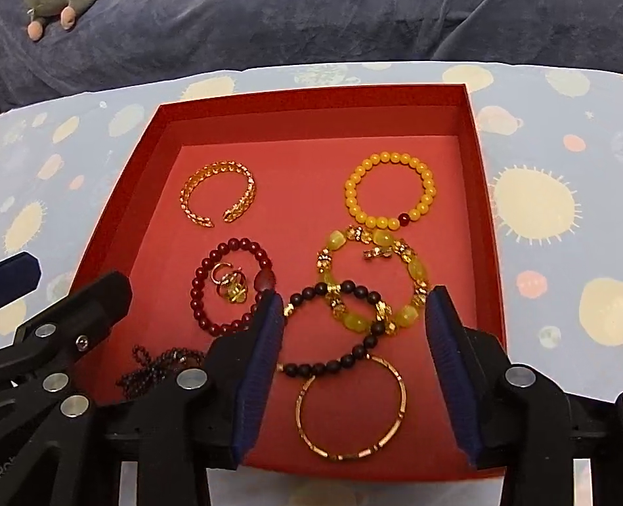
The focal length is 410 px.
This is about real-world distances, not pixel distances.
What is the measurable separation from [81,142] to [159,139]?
157 mm

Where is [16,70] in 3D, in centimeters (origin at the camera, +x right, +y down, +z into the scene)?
(-85.5, -46.8, 84.0)

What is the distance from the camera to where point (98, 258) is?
9.62 inches

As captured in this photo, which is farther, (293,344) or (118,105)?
(118,105)

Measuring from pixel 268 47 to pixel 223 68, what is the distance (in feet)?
0.382

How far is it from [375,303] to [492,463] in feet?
0.507

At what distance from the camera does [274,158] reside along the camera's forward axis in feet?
1.010

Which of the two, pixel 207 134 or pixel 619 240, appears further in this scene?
pixel 207 134

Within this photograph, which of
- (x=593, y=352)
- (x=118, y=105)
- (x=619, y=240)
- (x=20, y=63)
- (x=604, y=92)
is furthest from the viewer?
(x=20, y=63)

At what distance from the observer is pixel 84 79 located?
0.838 meters

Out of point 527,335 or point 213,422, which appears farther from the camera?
point 527,335

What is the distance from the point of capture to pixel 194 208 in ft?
0.981

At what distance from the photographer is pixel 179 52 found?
76.6 cm

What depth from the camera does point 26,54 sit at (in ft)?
2.655

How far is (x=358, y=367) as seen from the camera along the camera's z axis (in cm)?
21.6

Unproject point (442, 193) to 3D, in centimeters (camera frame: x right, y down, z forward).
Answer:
(8.8, -3.9, 26.1)

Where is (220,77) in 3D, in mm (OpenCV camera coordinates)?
(-99, -180, 391)

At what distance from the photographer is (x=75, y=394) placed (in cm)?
7.6

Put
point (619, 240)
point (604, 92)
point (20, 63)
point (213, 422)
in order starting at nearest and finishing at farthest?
point (213, 422)
point (619, 240)
point (604, 92)
point (20, 63)

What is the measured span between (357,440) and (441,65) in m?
0.322

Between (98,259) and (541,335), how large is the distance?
0.275 metres

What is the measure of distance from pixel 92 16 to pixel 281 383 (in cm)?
98.7

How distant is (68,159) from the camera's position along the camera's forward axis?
0.376 meters
